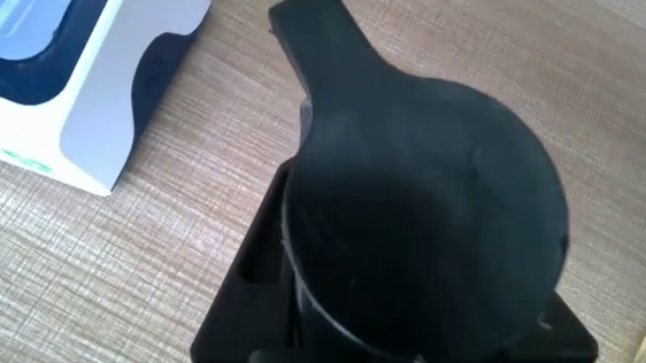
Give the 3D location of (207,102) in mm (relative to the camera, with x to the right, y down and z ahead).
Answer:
(-55, -38, 178)

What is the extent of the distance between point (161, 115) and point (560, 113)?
0.212 m

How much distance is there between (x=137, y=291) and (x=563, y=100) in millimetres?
239

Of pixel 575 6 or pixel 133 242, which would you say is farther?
pixel 575 6

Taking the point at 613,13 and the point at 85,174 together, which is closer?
the point at 85,174

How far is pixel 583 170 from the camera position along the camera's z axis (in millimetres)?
200

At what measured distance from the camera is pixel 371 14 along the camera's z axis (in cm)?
20.3

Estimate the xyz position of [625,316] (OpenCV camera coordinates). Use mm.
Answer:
(155, 69, 183)

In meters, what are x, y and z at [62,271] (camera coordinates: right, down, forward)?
(-0.105, 0.036, 0.150)

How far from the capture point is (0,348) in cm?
13.9

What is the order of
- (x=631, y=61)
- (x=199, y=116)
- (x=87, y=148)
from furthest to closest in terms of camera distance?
1. (x=631, y=61)
2. (x=199, y=116)
3. (x=87, y=148)

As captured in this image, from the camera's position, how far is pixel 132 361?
14.4cm

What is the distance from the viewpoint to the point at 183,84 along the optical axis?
0.180 metres

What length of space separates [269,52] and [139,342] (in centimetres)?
14.4

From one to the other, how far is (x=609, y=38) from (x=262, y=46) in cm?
21.2

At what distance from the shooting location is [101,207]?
159 millimetres

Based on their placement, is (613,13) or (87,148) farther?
(613,13)

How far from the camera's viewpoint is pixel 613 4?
0.233 m

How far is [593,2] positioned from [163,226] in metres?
0.284

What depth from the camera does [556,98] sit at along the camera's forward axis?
20.8cm

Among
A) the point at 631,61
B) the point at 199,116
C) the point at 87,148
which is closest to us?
the point at 87,148

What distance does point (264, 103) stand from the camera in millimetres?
182

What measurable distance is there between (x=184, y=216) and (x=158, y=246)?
0.64 inches
